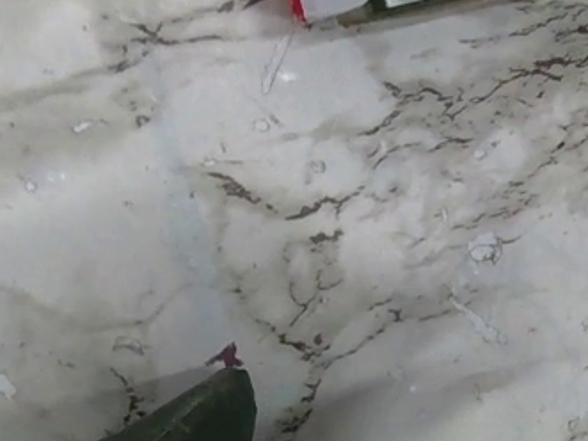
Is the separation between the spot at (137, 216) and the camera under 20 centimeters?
yes

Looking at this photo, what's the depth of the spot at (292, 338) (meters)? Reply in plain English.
From the lens, the spot at (292, 338) is about 0.16 meters away.

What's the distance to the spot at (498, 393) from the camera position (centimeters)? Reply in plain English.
The spot at (498, 393) has a depth from the camera of 18 centimeters.

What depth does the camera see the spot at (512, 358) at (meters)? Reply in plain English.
Along the camera's viewing axis, the spot at (512, 358) is 0.18 meters out.

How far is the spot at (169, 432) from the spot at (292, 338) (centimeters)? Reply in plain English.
The distance separating the spot at (169, 432) and the spot at (292, 338) is roughly 5 centimeters.

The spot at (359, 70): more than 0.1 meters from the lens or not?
yes

